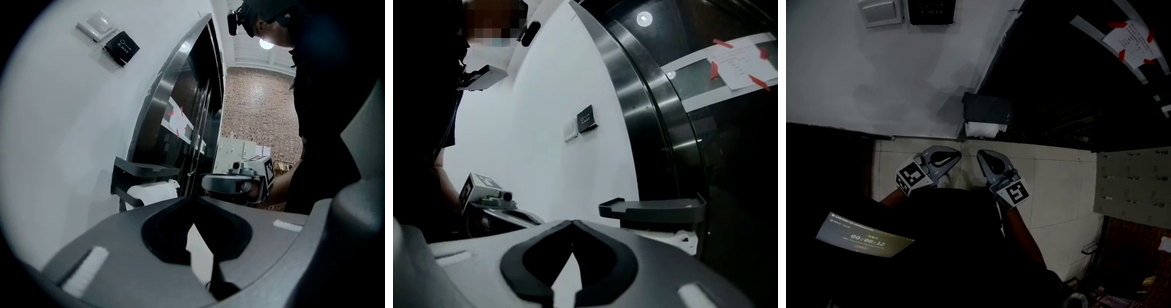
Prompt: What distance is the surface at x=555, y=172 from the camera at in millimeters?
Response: around 548 millimetres

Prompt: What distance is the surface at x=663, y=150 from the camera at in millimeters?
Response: around 213 millimetres

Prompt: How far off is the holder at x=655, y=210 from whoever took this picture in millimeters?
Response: around 136 millimetres

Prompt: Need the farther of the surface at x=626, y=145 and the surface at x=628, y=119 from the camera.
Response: the surface at x=626, y=145

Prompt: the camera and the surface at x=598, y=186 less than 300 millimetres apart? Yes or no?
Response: no

